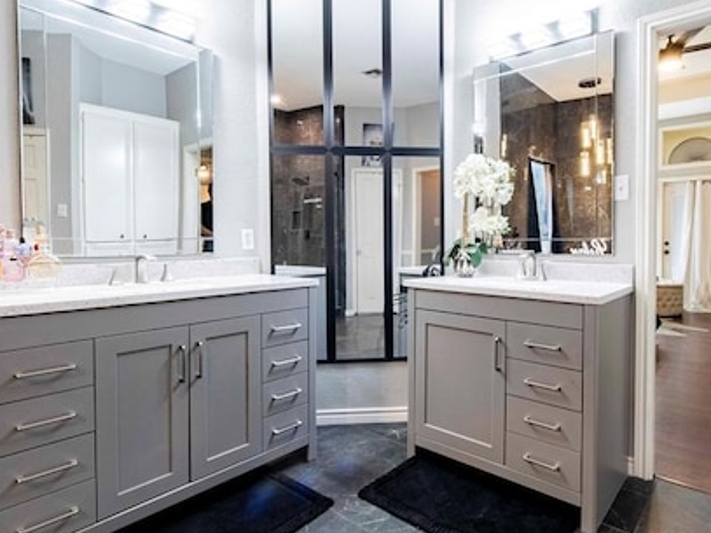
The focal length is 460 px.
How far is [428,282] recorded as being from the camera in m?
2.13

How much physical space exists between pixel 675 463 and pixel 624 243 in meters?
1.10

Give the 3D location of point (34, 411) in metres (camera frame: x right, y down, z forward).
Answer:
(-0.93, 0.43, 1.52)

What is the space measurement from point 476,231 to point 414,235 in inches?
19.0

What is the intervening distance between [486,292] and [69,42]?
2019mm

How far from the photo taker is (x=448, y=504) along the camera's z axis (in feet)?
6.03

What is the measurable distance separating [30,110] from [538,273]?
2.29m

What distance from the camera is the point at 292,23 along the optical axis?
8.86 feet

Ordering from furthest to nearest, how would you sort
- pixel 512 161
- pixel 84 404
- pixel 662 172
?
pixel 662 172
pixel 512 161
pixel 84 404

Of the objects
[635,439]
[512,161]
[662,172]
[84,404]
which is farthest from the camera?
[662,172]

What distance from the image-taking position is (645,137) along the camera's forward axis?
1.88 m

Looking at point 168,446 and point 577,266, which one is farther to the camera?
point 577,266

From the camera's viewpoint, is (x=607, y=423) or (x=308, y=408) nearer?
(x=607, y=423)

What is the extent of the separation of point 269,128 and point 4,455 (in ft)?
6.08

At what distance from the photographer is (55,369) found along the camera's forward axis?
155 centimetres

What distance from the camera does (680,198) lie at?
6.39 meters

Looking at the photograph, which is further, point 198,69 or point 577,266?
point 198,69

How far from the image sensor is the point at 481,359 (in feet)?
6.24

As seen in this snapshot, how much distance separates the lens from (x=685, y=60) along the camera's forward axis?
15.5ft

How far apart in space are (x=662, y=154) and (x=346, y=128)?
615 centimetres

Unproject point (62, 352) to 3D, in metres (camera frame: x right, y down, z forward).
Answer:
(-0.88, 0.26, 1.56)

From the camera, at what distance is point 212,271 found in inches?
98.5

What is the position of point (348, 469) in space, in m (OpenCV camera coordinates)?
(-0.02, 0.96, 2.21)
